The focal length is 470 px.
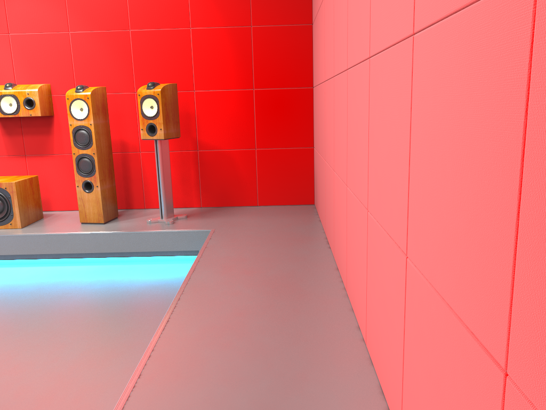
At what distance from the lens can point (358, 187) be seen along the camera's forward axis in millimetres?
1799

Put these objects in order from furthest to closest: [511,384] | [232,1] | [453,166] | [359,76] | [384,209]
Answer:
1. [232,1]
2. [359,76]
3. [384,209]
4. [453,166]
5. [511,384]

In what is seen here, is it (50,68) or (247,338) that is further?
(50,68)

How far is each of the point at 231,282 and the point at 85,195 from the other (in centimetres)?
182

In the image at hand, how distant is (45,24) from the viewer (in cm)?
387

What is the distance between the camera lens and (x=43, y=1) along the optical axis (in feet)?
12.6

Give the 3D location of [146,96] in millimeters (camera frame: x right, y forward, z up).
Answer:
(-925, 3455, 793)

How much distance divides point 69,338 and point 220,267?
2.72 ft

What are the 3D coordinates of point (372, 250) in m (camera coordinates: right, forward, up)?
(0.32, 1.53, -0.15)

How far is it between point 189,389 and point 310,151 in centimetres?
285

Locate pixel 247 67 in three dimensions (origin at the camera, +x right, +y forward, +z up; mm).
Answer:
(-215, 3926, 1140)

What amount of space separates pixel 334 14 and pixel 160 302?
6.10 feet

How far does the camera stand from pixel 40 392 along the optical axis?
192cm

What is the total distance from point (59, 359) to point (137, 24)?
2770 mm

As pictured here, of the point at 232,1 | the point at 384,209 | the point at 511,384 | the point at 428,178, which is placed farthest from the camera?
the point at 232,1

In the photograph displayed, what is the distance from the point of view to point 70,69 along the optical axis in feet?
13.0

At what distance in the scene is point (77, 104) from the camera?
3.50m

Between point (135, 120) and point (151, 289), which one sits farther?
point (135, 120)

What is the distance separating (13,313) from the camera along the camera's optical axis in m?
2.69

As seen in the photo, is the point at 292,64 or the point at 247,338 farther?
the point at 292,64

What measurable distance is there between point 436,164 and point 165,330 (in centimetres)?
136

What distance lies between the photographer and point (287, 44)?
3886 millimetres

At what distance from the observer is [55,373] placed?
2050 mm
